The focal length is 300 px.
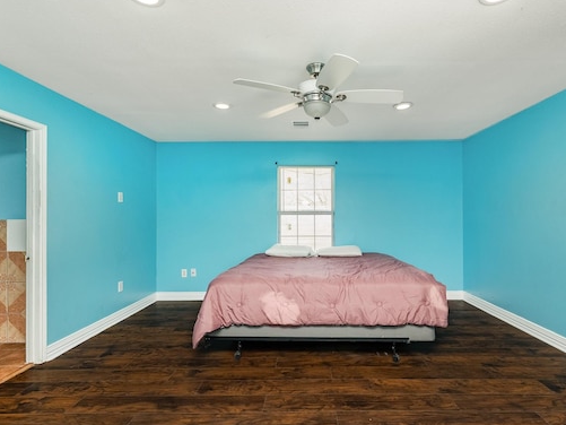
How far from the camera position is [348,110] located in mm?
3003

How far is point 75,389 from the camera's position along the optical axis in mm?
2126

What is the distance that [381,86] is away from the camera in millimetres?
2411

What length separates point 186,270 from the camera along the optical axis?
4.37 meters

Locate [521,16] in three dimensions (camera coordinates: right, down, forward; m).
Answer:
(1.28, -1.05, 1.52)

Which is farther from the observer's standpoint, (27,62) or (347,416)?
(27,62)

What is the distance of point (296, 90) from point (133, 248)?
294 cm

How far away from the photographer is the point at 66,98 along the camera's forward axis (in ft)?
9.32

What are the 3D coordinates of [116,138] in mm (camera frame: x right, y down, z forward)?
(-1861, -838, 3547)

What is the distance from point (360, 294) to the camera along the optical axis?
93.9 inches

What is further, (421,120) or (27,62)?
(421,120)

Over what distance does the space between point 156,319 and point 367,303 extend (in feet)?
8.13

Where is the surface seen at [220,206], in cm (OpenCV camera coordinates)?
(-87, -9, 436)

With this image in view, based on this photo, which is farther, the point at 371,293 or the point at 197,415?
the point at 371,293

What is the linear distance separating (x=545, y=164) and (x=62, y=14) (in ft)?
12.4

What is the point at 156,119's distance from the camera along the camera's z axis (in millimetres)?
3426

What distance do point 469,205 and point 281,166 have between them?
2651mm

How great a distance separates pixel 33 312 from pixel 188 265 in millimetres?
1949

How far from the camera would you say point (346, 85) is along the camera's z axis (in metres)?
2.42

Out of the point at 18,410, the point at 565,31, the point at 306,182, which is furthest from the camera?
the point at 306,182

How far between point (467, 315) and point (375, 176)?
6.86 ft

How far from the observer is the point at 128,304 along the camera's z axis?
3.70 m

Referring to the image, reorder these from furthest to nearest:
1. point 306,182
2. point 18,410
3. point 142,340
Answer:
point 306,182 > point 142,340 > point 18,410
